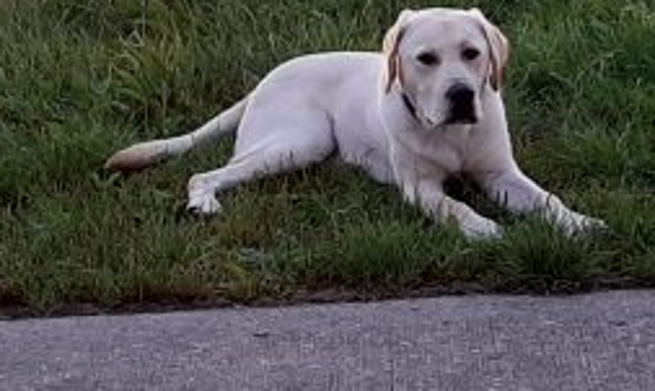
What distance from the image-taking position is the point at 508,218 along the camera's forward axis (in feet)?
16.3

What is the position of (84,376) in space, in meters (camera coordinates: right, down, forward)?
(-0.56, 0.42, 4.01)

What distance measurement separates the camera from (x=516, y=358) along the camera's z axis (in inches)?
156

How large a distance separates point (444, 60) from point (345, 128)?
0.57 meters

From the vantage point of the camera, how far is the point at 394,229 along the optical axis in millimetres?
4646

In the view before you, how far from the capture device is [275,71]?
560 centimetres

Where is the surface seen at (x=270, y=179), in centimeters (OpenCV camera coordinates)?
(-17, -5, 526)

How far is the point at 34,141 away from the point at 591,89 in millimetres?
1845

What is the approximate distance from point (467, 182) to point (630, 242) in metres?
0.80

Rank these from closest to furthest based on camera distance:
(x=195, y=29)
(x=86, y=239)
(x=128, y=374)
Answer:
(x=128, y=374) < (x=86, y=239) < (x=195, y=29)

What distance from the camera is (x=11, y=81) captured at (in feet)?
19.9

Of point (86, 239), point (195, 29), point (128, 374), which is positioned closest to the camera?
point (128, 374)

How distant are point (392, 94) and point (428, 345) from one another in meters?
1.23

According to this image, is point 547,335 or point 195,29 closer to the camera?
point 547,335

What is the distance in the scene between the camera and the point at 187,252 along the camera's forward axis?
15.2ft

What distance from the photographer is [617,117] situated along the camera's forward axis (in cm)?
556

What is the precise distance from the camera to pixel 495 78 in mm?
5072

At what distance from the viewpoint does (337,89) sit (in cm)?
547

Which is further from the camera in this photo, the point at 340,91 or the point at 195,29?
the point at 195,29

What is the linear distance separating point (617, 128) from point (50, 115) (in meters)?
1.91

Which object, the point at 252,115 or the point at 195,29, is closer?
the point at 252,115

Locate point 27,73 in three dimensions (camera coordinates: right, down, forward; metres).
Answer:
(-1.07, -0.43, 6.12)

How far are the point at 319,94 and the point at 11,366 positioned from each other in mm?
1719
